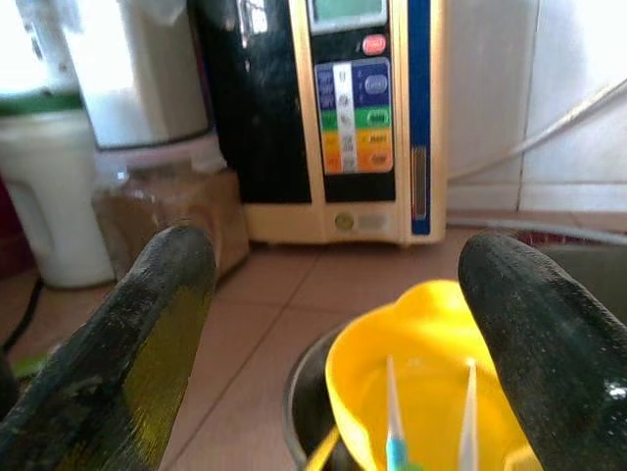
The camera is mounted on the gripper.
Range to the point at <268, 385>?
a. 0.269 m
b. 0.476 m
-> a.
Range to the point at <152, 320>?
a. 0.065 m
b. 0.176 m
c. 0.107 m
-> a.
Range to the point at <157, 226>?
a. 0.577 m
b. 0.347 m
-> b.
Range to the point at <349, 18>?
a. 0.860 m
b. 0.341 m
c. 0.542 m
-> b.
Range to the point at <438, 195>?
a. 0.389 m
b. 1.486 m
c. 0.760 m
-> a.
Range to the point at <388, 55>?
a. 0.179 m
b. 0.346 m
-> b.
